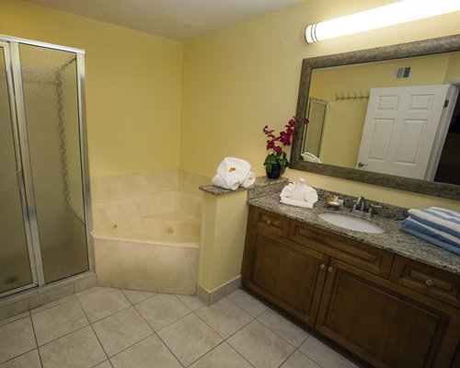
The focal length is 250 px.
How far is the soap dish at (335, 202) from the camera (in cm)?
174.1
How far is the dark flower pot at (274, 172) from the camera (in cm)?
204.1
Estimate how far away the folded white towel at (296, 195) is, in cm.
179.0
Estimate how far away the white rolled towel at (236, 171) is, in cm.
175.4
